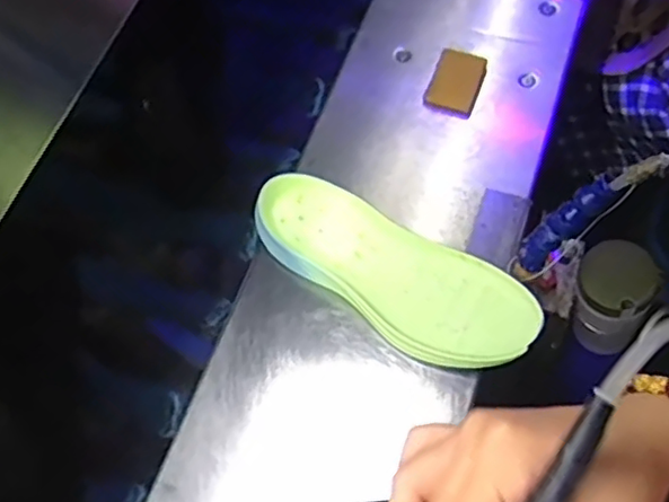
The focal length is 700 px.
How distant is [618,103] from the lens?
941mm

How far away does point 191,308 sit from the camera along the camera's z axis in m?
0.743

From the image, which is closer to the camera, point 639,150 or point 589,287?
point 589,287

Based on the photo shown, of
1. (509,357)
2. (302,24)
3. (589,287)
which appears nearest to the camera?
(509,357)

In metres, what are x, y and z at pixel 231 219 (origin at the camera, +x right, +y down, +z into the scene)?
(-0.108, -0.034, 0.766)

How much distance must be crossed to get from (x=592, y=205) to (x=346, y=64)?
377 mm

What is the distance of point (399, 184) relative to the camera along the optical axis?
0.706m

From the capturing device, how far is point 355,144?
751mm

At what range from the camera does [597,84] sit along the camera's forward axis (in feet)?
3.111

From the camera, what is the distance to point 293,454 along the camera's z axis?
0.614m

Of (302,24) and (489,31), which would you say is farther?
(302,24)

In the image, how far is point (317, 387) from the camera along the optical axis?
631 millimetres

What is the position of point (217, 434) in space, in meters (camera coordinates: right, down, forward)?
(-0.101, 0.160, 0.625)

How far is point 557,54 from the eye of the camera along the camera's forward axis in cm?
77.0

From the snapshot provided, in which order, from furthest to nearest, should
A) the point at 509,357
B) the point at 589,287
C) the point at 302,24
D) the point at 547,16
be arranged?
the point at 302,24 → the point at 547,16 → the point at 589,287 → the point at 509,357

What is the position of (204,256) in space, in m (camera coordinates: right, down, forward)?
(-0.145, 0.007, 0.817)

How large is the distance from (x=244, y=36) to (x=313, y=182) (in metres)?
0.292

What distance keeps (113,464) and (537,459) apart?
0.607m

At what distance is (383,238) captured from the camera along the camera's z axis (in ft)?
2.156

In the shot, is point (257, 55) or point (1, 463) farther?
point (257, 55)

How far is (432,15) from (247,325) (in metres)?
0.414

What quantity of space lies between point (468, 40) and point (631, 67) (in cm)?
26.0
